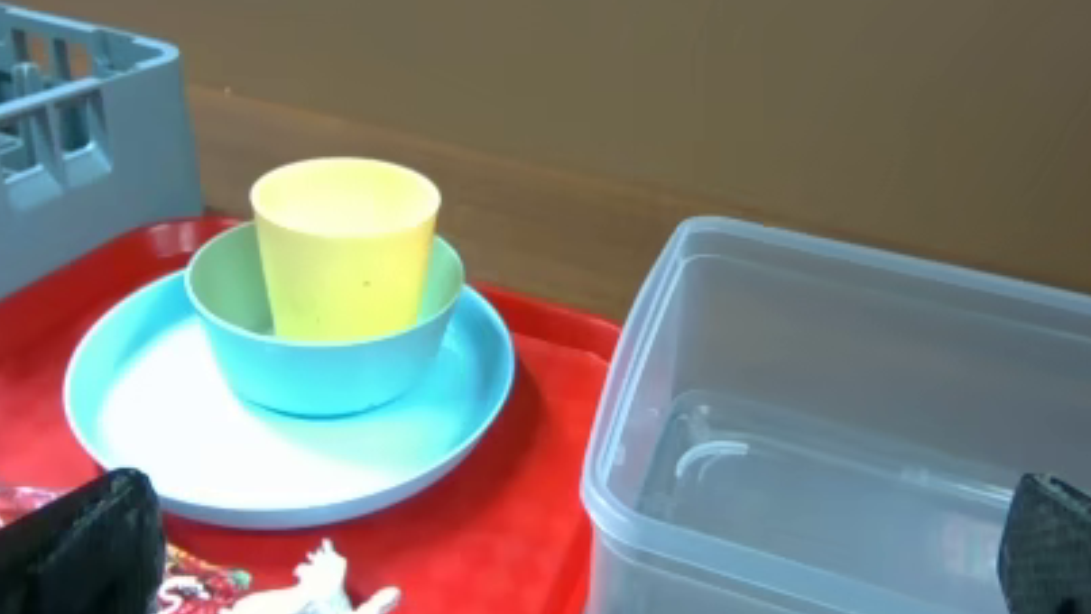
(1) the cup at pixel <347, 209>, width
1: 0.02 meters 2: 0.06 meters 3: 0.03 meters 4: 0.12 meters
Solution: 2
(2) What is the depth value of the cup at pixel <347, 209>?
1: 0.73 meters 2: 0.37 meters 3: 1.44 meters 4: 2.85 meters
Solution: 2
